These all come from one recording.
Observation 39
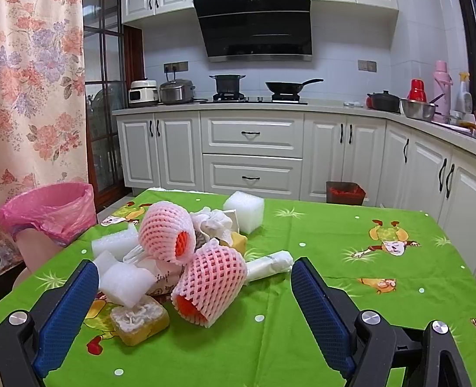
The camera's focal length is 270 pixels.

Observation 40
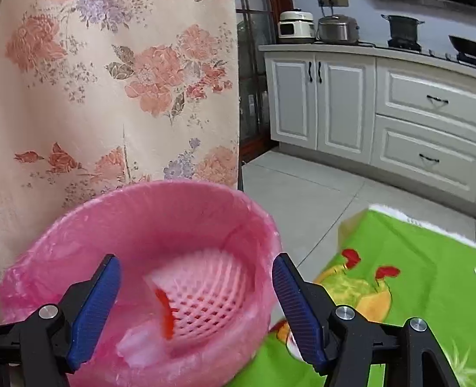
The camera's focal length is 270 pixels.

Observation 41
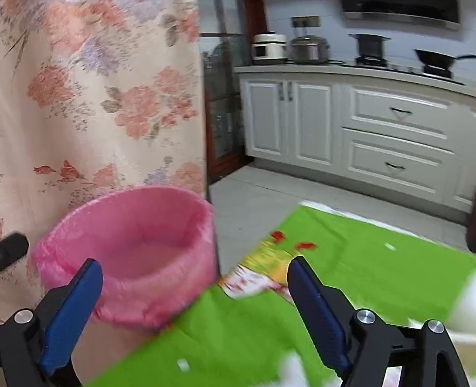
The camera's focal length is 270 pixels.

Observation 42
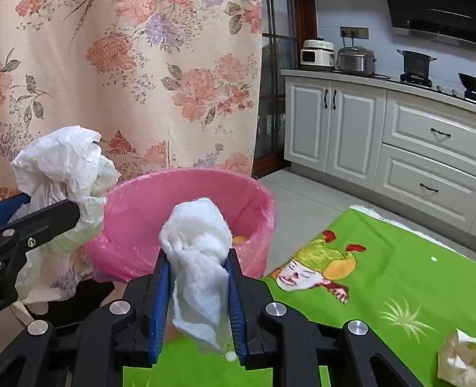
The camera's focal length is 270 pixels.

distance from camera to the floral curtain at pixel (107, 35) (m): 0.33
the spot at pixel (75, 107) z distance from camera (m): 0.36
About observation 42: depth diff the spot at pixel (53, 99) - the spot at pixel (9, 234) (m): 0.24
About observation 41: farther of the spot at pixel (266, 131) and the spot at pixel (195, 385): spot at pixel (266, 131)
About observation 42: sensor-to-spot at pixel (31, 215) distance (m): 0.11
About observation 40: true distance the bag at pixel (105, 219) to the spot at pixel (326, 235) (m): 1.10
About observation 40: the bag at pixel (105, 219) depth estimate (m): 0.29
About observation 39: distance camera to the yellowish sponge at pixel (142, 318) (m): 0.28
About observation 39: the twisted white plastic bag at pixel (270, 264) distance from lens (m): 0.39
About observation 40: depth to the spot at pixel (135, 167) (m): 0.36
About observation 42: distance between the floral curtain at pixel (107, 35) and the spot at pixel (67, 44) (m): 0.07
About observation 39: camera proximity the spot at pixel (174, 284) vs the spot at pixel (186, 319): spot at pixel (186, 319)
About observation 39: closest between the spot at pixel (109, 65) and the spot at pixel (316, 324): spot at pixel (316, 324)
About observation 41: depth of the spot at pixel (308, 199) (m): 1.69
